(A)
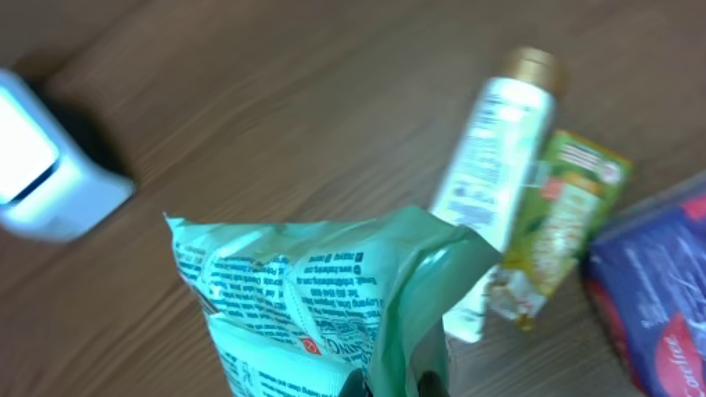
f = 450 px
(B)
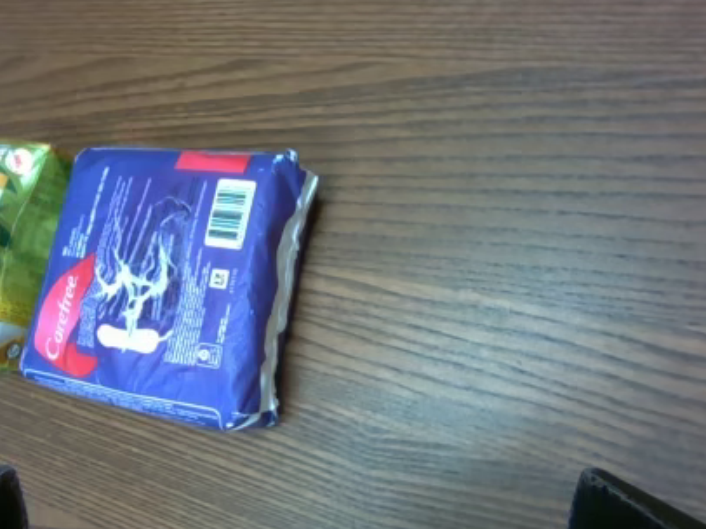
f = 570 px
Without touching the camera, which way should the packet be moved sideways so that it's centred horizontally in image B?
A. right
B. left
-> A. right
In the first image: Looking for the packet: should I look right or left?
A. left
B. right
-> B. right
